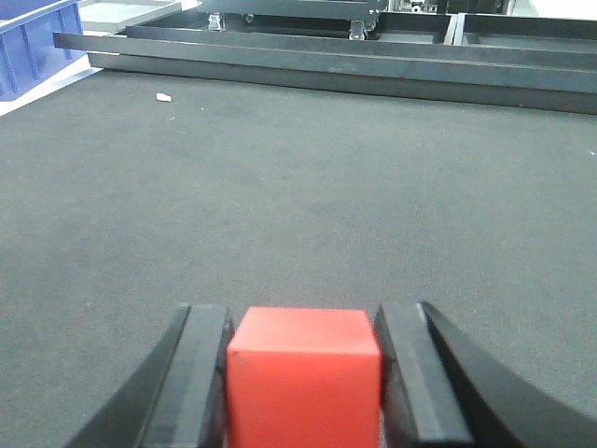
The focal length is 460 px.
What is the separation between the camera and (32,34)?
1.128m

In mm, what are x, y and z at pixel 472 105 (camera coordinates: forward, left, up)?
(921, -344, 203)

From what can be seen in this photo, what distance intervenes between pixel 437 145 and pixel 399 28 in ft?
3.867

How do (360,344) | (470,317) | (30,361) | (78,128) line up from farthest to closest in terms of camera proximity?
(78,128) > (470,317) > (30,361) > (360,344)

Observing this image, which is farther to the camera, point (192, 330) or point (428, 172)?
point (428, 172)

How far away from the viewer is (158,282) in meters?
0.504

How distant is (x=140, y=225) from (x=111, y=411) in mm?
544

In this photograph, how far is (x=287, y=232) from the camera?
1.906 ft

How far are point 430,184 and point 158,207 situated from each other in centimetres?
38.8

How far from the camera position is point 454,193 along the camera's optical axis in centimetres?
65.2

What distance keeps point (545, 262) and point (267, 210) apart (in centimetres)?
34.1

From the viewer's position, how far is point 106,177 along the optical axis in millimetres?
699

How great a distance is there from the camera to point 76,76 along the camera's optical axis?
1156mm

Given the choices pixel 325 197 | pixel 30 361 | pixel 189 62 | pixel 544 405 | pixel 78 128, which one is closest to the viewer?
pixel 544 405

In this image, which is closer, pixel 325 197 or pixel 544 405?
pixel 544 405

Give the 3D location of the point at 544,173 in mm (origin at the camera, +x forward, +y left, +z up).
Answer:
(693, -365, 52)

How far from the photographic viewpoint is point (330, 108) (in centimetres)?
92.5

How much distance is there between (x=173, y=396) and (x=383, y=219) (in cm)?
53.8

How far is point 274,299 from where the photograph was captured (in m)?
0.483

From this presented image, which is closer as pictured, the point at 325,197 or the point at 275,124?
the point at 325,197

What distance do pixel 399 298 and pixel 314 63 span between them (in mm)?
644

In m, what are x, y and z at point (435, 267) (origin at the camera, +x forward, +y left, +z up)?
(0.522, -0.154, -0.067)

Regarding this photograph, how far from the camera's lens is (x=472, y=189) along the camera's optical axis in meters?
0.661
